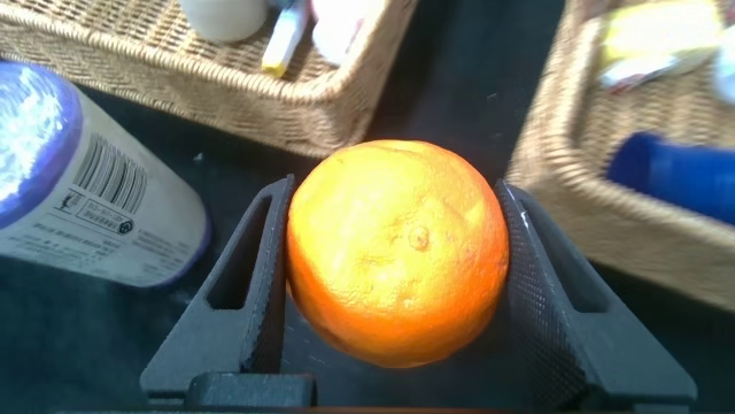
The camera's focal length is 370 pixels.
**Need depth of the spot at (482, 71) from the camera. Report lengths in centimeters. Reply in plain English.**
The spot at (482, 71) has a depth from the camera of 24.7cm.

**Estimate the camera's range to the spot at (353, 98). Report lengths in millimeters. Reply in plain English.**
Relative to the camera, the spot at (353, 98) sits at a depth of 206mm.

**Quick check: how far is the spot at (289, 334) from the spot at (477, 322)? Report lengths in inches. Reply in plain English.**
In the real scene, the spot at (289, 334) and the spot at (477, 322) are separated by 5.0in, point to point.

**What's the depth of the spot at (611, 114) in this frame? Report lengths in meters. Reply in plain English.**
The spot at (611, 114) sits 0.229m from the camera.

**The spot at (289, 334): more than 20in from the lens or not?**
no

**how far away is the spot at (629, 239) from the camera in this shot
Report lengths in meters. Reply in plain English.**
The spot at (629, 239) is at a depth of 0.172m.

